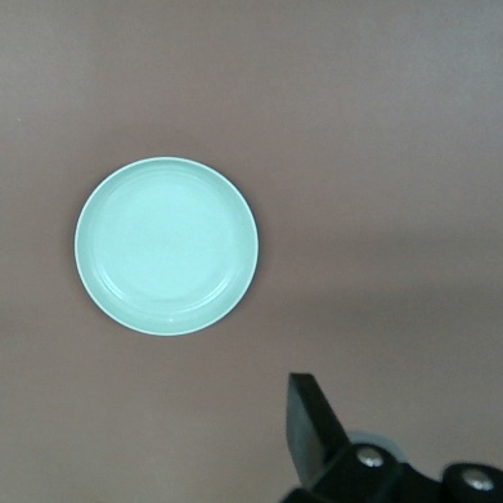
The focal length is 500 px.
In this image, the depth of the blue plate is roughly fifty-six centimetres.
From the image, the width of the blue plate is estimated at twenty centimetres.
